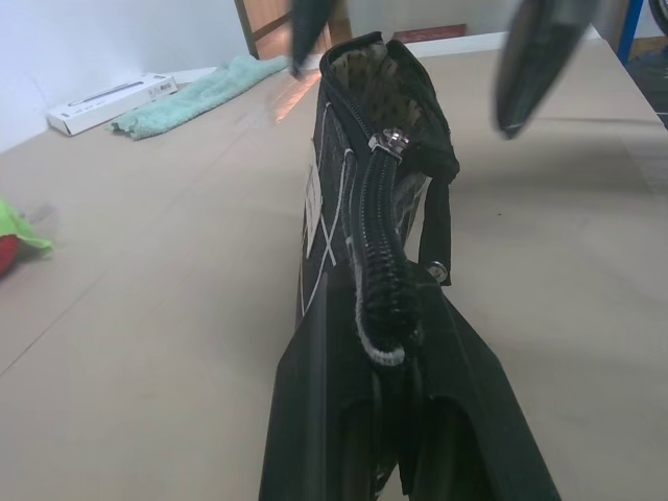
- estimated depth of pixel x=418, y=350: 6.2 cm.
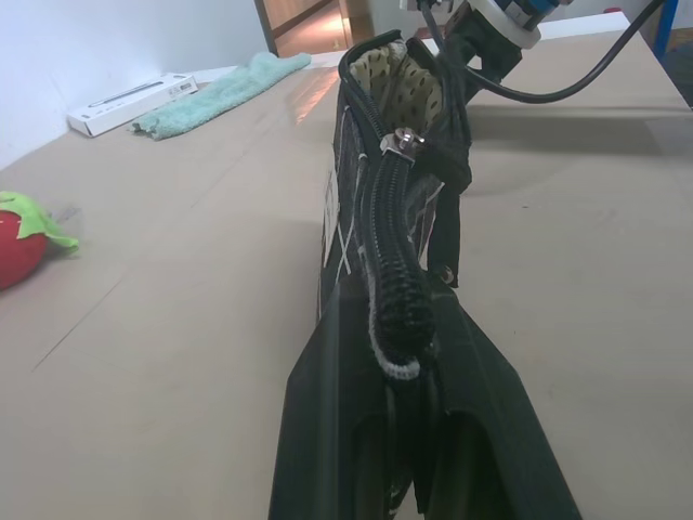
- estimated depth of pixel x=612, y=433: 15.4 cm.
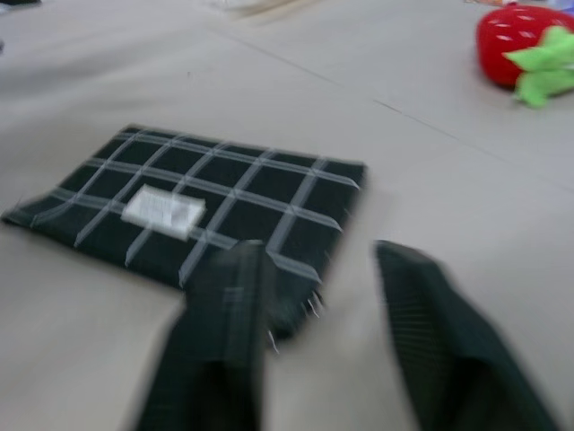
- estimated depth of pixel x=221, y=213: 21.6 cm.
